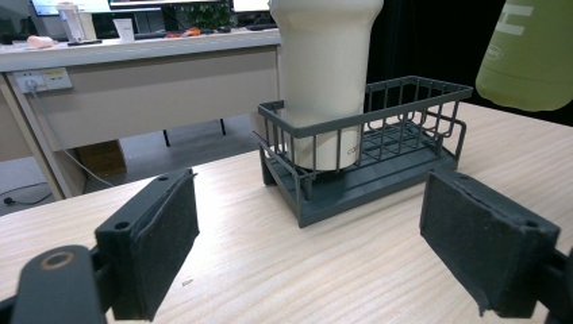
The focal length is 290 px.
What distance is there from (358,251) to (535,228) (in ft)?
0.683

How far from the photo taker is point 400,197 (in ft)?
1.089

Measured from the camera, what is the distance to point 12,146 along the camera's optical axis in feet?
3.947

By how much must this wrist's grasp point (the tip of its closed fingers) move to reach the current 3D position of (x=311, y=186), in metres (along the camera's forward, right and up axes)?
(0.184, 0.016, -0.018)

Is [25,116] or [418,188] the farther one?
[25,116]

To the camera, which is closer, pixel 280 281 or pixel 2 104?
pixel 280 281

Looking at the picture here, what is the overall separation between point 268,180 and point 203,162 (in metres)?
1.566

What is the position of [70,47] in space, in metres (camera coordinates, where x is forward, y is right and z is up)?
(1.192, -0.884, 0.470)

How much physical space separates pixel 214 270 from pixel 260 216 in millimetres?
80

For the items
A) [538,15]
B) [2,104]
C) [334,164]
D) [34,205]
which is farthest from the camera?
[34,205]

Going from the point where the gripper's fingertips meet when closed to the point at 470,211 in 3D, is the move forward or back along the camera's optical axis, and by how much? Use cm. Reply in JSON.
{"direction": "back", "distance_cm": 3.7}

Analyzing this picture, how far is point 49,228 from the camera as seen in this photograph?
12.16 inches

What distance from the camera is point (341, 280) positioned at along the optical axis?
23.3cm

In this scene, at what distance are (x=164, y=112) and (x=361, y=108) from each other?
1.357m

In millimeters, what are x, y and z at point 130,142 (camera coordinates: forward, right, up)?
(2204, -1178, 150)

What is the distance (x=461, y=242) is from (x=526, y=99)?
223 millimetres

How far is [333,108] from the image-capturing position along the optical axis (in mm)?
263

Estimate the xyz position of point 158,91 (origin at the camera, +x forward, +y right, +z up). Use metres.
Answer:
(1.395, -0.610, 0.340)

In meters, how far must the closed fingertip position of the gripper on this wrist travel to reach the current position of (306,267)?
0.155

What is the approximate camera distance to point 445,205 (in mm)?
87

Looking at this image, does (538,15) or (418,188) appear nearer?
(538,15)

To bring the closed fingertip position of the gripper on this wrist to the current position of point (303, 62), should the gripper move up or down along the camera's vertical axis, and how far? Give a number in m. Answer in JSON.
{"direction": "up", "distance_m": 0.092}

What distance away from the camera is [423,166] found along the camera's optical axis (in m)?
0.357

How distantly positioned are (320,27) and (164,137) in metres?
2.258

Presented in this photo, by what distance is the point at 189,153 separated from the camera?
6.498ft

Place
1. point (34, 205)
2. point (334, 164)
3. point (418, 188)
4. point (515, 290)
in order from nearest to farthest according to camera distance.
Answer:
point (515, 290) < point (334, 164) < point (418, 188) < point (34, 205)

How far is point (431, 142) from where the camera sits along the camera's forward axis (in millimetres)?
382
